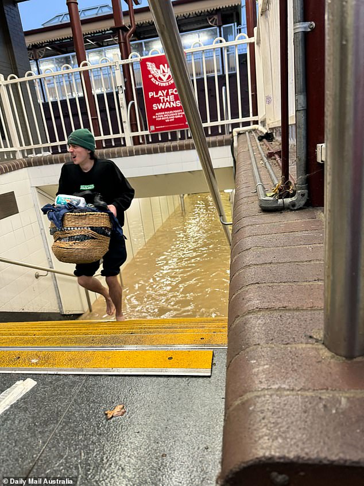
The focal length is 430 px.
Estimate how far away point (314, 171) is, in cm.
225.0
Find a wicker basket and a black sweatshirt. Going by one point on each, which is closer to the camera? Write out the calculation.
Wicker basket: at (81, 237), depth ≈ 331.0 cm
Black sweatshirt: at (98, 183), depth ≈ 370.8 cm
Depths: 331.0 < 370.8
Closer: wicker basket
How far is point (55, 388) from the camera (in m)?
2.260
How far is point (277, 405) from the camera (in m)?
1.406
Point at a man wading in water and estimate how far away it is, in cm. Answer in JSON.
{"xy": [115, 202], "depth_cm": 368.1}
